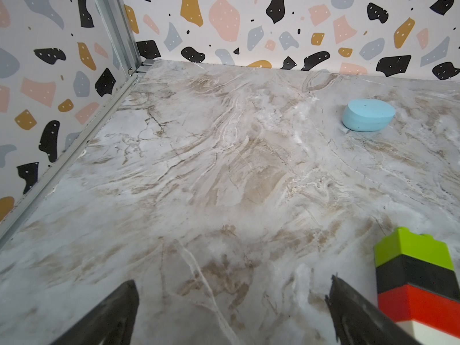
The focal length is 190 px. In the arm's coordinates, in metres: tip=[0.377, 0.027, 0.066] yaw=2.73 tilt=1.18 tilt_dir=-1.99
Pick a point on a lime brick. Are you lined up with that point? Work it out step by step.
Lime brick: at (410, 247)
Where the gripper would land, going straight down: (232, 312)
Offset right in the image ≈ 0.130 m
Offset up in the image ≈ 0.033 m
Image right, in the arm's axes = (cos(yaw), sin(yaw)) = (cos(2.73), sin(2.73)) = (-0.916, 0.400)
Image up, in the arm's axes = (-sin(yaw), cos(yaw)) = (-0.400, -0.916)
Move = offset right · image right + offset up · image up = 0.130 · (-0.916, 0.400) + 0.033 · (-0.400, -0.916) = (-0.132, 0.022) m
Goal = tip + move = (0.377, 0.027) + (-0.132, 0.022) = (0.245, 0.049) m
Length of the move = √((-0.132)² + 0.022²) = 0.134 m
Lined up (within 0.02 m)? 0.134 ≥ 0.02, so no
